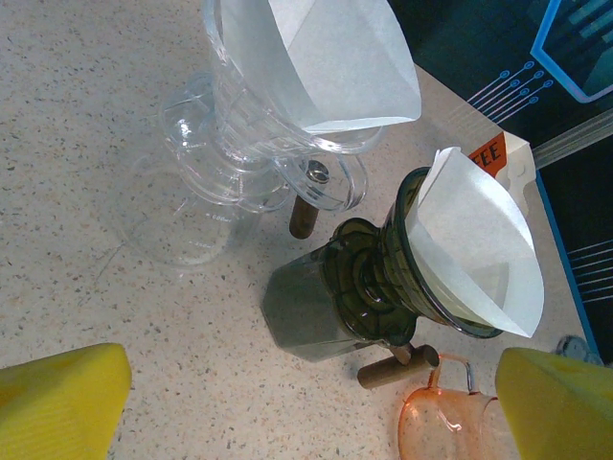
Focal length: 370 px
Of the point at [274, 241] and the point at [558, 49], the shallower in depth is the point at [274, 241].
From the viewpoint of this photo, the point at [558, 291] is 69.9 cm away.
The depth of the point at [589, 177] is 82.6 cm.
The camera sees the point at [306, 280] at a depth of 26.7 cm.
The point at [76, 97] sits 29.8 cm from the camera.
